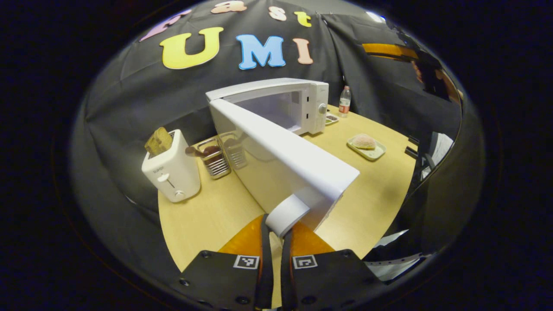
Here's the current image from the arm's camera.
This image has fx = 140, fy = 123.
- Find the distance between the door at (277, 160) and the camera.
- It's about 13.0 cm away.
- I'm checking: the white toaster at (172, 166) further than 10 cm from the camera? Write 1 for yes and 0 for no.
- 1
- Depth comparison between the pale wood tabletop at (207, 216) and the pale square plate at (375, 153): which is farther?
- the pale square plate
